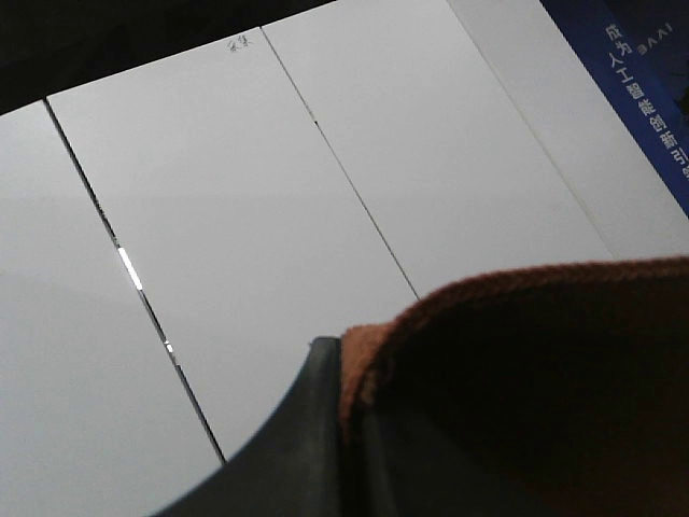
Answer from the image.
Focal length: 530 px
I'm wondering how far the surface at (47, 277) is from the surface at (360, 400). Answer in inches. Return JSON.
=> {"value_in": 31.0}
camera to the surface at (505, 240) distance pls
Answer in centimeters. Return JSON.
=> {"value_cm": 96.6}
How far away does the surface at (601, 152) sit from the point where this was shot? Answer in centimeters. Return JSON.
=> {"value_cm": 108.4}
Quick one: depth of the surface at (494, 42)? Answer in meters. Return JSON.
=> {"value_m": 1.117}
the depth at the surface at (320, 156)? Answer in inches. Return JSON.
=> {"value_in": 36.7}
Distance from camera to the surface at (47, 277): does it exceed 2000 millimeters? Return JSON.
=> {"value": false}
